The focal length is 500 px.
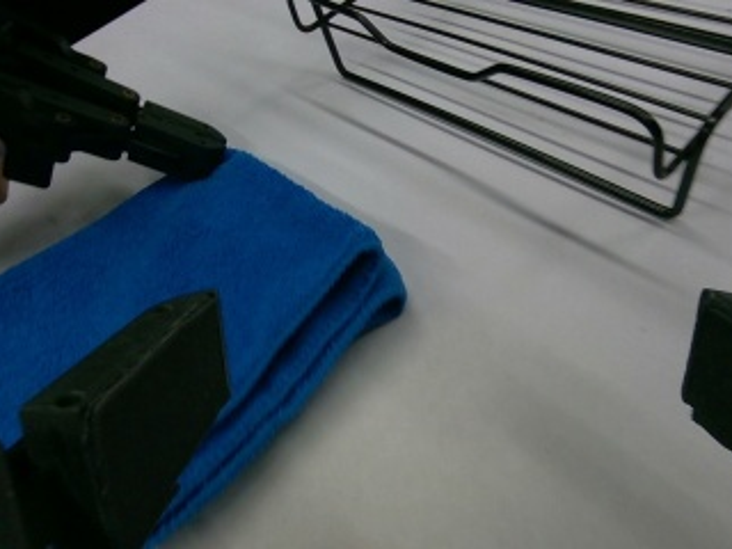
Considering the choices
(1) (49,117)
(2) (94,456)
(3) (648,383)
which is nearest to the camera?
(2) (94,456)

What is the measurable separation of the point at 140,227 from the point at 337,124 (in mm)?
110

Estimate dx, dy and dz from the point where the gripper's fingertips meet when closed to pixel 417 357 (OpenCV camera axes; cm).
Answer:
(0.0, 2.3, 6.3)

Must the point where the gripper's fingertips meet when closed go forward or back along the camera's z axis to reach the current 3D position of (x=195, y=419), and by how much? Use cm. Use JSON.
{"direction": "back", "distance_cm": 2.9}

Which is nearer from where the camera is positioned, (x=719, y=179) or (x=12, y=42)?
(x=719, y=179)

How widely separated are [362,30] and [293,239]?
18.3 cm

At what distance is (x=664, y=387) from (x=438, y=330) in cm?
7.5

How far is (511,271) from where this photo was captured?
18.4cm

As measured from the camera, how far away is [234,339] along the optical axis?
18.1cm

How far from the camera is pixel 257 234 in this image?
0.21 m

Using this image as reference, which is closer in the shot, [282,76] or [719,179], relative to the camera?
[719,179]

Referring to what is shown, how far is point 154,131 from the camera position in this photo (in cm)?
23.6

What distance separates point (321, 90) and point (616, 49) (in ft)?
0.52

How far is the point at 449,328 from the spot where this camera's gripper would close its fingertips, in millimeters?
69

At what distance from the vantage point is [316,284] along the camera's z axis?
17.1 centimetres

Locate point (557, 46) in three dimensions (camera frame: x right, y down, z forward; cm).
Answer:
(10.1, -12.0, 25.3)

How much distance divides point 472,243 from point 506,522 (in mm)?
102

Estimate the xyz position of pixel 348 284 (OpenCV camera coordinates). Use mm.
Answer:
(-6, 4, 173)

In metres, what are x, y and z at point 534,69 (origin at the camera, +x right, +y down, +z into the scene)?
(0.086, -0.104, 0.246)

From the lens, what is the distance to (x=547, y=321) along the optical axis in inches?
6.60

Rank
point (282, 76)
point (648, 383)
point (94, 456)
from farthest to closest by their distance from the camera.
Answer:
point (282, 76) → point (648, 383) → point (94, 456)

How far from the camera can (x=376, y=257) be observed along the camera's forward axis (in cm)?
17.1

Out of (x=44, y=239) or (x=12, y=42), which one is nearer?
(x=12, y=42)

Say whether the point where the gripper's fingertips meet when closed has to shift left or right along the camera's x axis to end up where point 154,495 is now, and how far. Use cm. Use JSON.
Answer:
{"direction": "left", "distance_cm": 4.8}

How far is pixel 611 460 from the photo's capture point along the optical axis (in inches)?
5.41

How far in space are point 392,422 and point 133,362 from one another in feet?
0.36

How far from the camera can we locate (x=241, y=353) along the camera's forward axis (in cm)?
17.3
